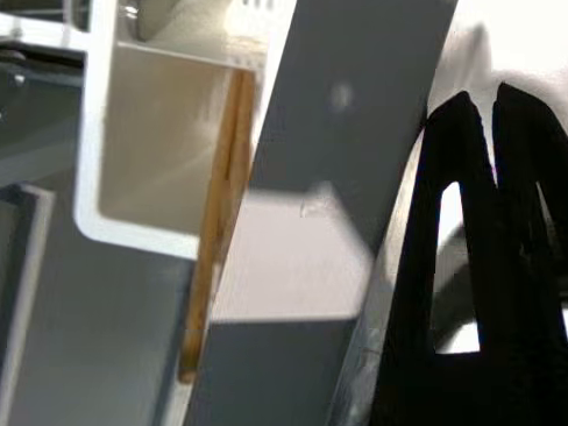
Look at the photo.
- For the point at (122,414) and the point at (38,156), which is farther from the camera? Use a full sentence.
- Of the point at (122,414) and the point at (38,156), the one farther from the camera is the point at (122,414).
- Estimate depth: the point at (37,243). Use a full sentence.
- The distance from the camera to the point at (37,243) is 517 mm.
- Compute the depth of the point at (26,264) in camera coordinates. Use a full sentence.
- Seen from the camera, the point at (26,264) lies at a depth of 516 mm.
